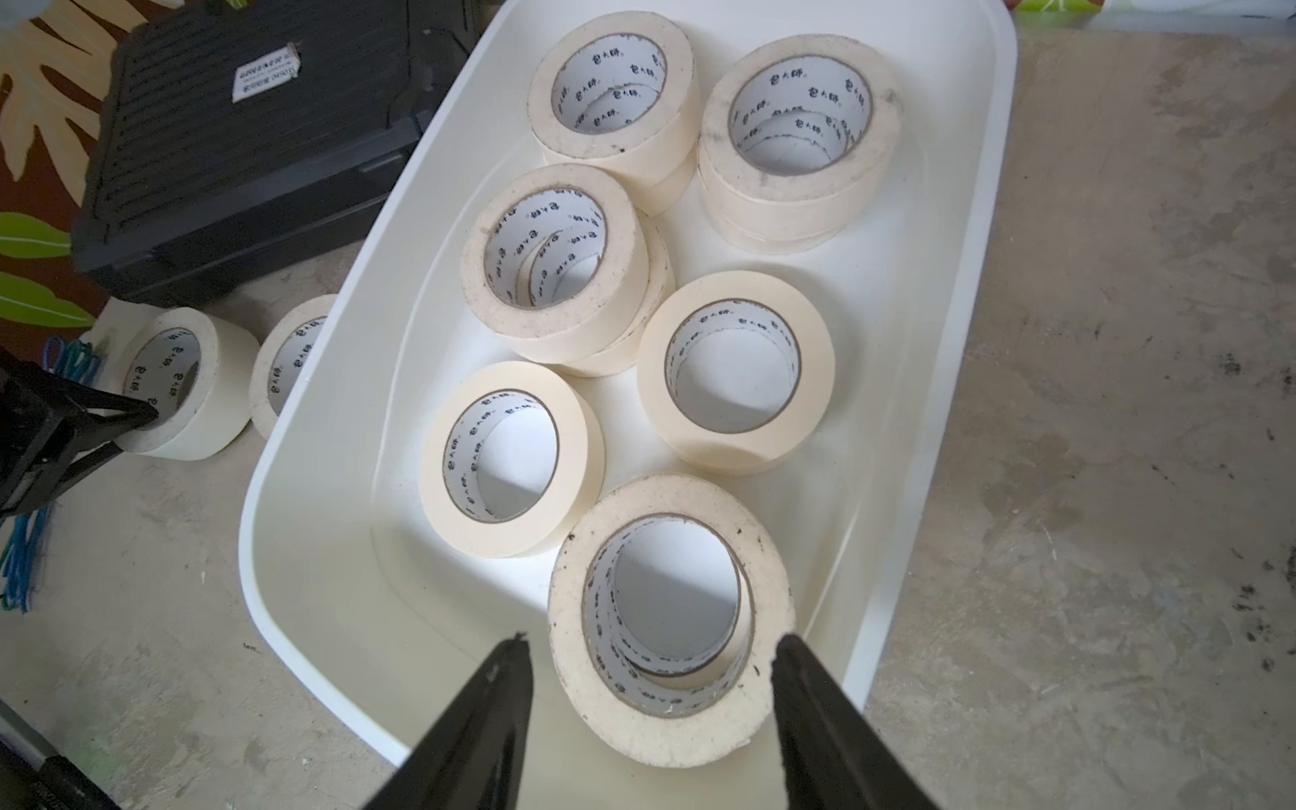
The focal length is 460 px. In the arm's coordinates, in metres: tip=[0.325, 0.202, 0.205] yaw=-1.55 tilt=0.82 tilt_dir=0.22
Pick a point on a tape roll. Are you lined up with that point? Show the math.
Tape roll: at (672, 727)
Going straight down, the gripper lands at: (713, 606)
Error right in the image ~ -0.014 m
Error up in the image ~ -0.041 m
Image right, in the arm's axes = (cos(yaw), sin(yaw)) = (cos(-1.55), sin(-1.55)) = (0.021, -1.000)
Image up, in the arm's axes = (-sin(yaw), cos(yaw)) = (1.000, 0.021)
Move = error right * image right + error up * image up = -0.014 * (0.021, -1.000) + (-0.041) * (1.000, 0.021) = (-0.041, 0.013) m
New position = tip + move = (0.325, 0.202) + (-0.041, 0.013) = (0.284, 0.215) m
Length of the move = sqrt((-0.041)**2 + 0.013**2) = 0.043 m
Lined up (within 0.02 m)? 0.043 >= 0.02, so no
